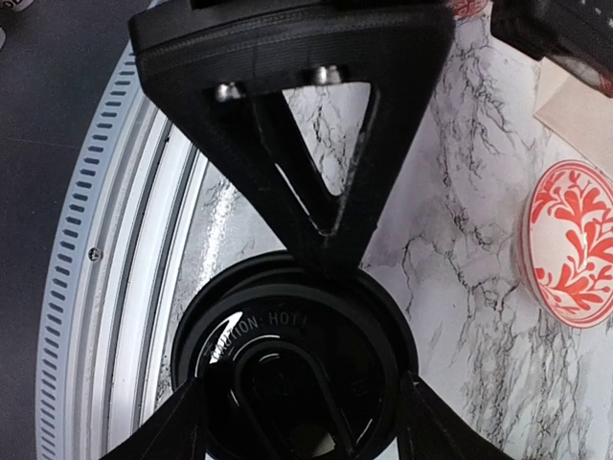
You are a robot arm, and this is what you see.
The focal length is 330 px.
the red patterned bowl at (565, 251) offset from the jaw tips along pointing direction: 0.113 m
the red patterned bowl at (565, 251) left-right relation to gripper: right
